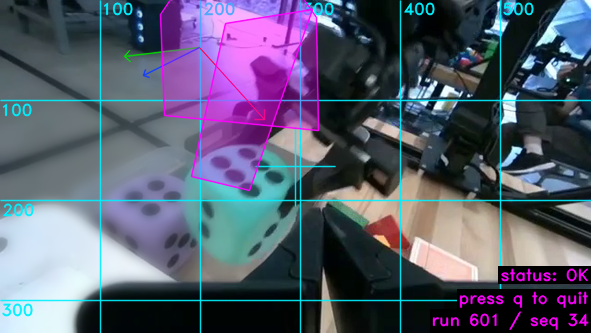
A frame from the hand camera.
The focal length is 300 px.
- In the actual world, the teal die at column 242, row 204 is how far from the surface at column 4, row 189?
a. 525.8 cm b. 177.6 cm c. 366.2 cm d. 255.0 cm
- b
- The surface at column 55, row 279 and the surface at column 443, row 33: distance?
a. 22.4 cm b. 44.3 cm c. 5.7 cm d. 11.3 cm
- b
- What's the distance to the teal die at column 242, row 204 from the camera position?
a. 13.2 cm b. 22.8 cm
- b
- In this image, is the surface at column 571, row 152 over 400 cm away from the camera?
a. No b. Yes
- a
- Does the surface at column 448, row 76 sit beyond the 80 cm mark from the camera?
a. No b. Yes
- b
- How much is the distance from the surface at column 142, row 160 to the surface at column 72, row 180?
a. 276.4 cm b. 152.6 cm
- b
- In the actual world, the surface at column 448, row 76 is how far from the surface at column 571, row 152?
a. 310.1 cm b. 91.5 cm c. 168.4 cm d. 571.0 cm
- b
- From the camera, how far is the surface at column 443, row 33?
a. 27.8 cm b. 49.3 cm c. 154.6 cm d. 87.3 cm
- a
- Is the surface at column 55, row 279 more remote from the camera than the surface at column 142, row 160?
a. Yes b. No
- b
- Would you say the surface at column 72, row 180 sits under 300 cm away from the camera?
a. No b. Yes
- b
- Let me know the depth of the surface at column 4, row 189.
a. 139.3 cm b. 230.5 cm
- a
